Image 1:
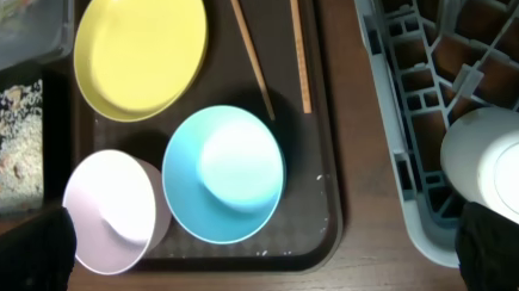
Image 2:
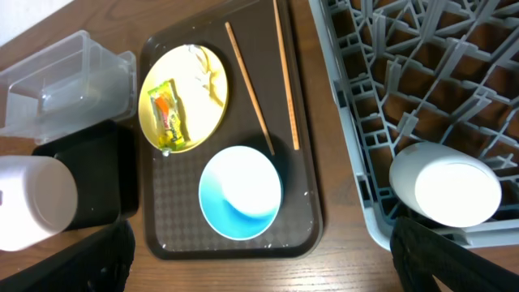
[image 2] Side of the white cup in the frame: right.
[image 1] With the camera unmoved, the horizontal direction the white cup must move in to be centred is left.
